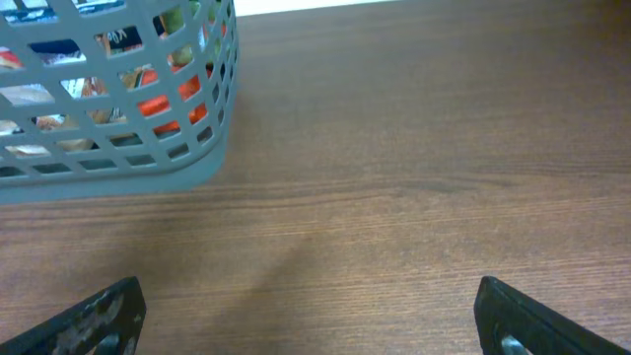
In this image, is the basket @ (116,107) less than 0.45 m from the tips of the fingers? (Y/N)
Y.
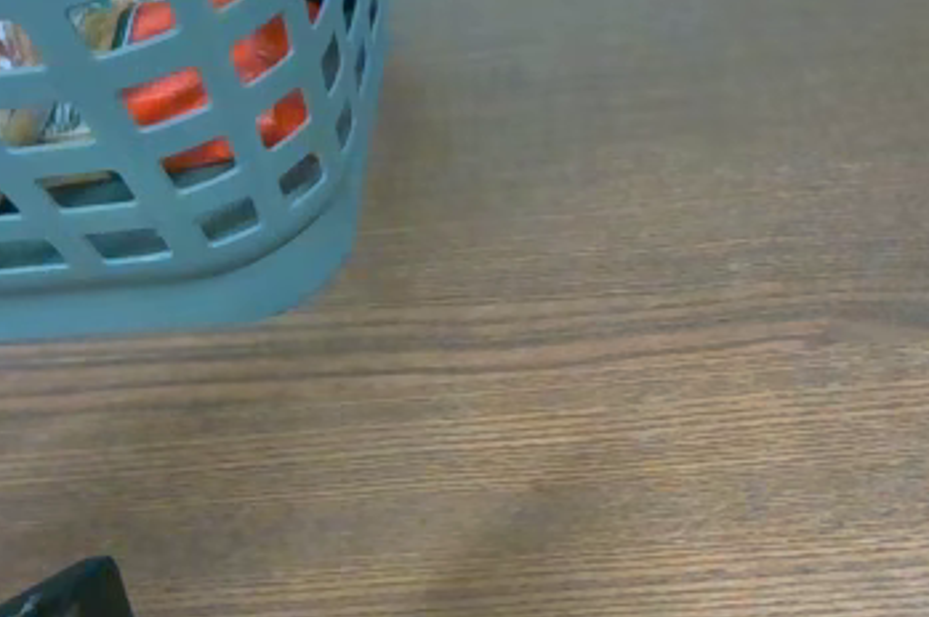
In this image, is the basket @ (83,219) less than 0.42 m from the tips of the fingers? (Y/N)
Y.
